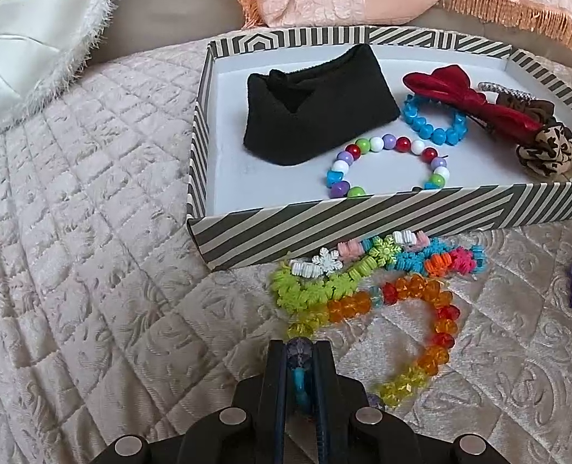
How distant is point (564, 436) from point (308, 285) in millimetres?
135

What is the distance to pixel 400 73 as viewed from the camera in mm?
272

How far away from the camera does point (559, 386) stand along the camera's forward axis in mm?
100

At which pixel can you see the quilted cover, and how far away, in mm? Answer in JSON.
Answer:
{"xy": [81, 297], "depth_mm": 150}

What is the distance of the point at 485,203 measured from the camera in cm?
13.6

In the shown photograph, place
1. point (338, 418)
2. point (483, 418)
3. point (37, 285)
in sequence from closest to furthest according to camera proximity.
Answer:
1. point (338, 418)
2. point (483, 418)
3. point (37, 285)

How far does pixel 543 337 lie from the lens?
4.57 inches

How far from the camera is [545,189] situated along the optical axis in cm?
13.1

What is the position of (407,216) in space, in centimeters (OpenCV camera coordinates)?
(5.1, -0.7, 13.7)

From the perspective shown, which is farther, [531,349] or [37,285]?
[37,285]

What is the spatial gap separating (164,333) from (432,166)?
0.168 metres

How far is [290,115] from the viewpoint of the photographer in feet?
0.526

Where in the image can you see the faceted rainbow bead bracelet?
[416, 329]

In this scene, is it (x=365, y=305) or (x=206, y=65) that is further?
(x=206, y=65)

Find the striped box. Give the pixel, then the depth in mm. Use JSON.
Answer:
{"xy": [355, 228], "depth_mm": 139}

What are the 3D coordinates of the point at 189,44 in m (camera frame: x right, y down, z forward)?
(-0.133, -0.262, 0.403)

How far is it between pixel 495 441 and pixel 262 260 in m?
0.127

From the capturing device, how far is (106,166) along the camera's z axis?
22.6 centimetres

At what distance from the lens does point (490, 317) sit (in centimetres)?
12.6

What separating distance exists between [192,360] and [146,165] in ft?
0.486
